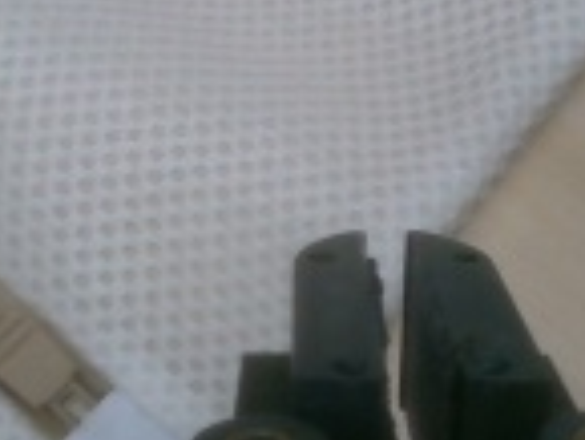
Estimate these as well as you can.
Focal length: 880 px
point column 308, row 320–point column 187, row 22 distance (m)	0.108
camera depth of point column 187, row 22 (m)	0.176
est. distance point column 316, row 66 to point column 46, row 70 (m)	0.051
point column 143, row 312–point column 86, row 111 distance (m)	0.041
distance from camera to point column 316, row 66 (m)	0.170
